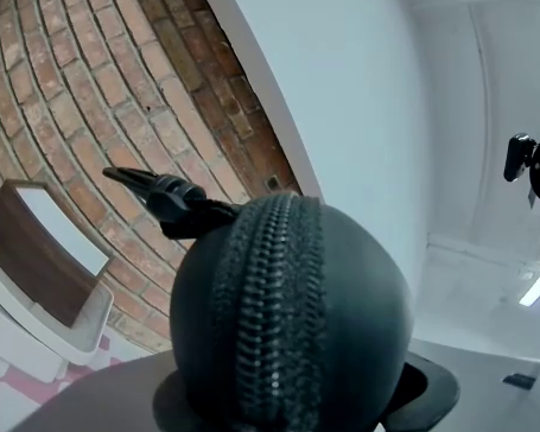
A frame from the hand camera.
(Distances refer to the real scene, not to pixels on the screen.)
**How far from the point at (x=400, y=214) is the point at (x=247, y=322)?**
The distance is about 1084 millimeters.

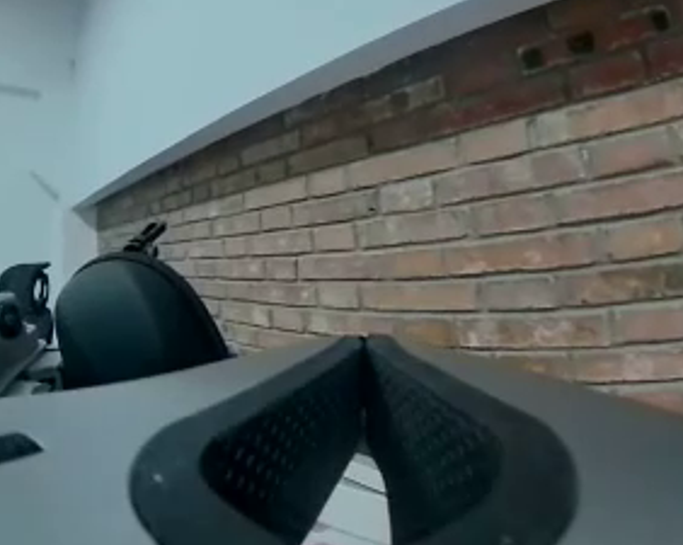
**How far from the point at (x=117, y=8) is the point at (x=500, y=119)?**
The distance is about 1718 millimeters.

